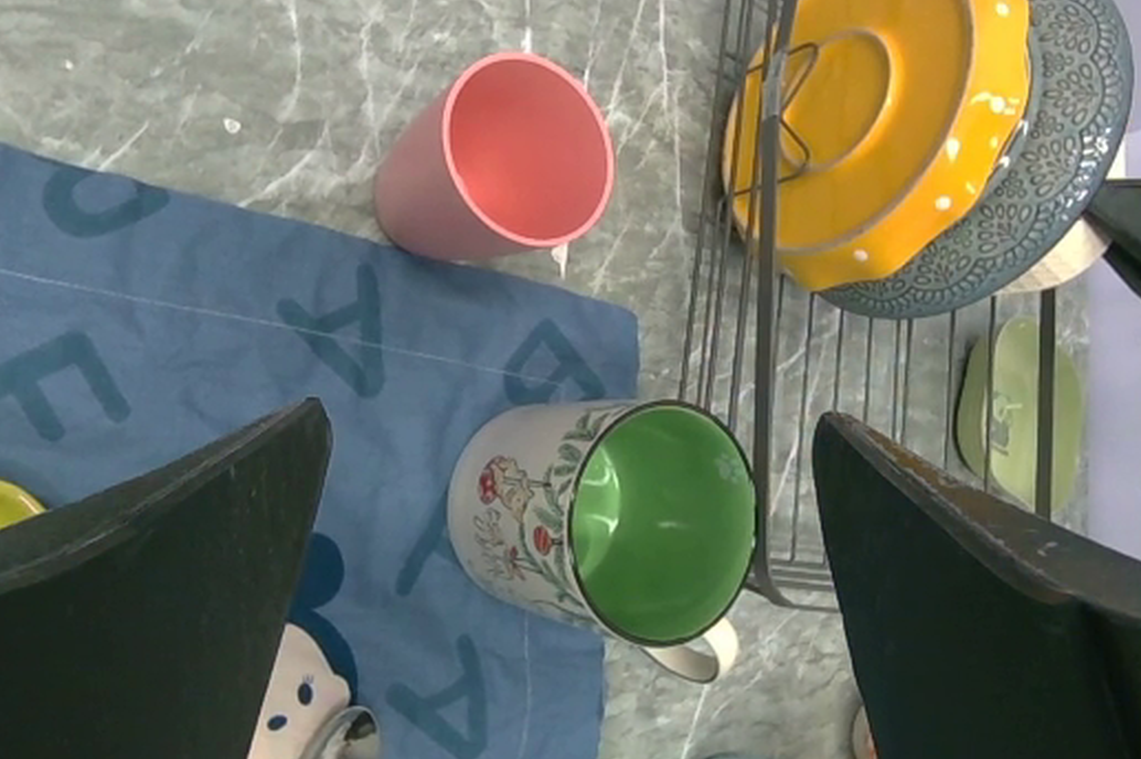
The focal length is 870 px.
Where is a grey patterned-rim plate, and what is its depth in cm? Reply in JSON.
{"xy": [1042, 195], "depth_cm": 41.0}
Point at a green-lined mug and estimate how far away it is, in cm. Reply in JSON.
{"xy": [601, 517], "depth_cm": 44.8}
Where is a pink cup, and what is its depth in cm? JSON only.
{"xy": [504, 168], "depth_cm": 40.8}
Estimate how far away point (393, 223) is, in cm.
40.0
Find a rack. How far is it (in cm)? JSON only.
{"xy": [773, 360], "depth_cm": 43.1}
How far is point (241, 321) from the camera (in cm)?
36.7
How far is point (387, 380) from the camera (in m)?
0.41
